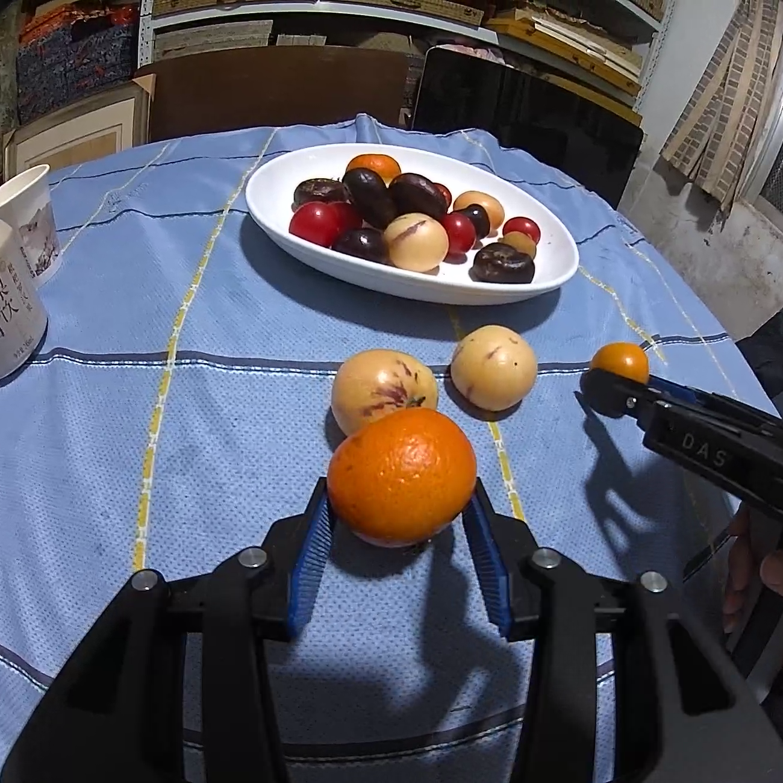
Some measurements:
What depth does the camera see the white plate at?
Around 23.7 cm.
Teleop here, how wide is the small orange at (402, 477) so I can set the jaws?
Around 4.2 cm.
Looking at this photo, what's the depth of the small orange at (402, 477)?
Around 9.3 cm.
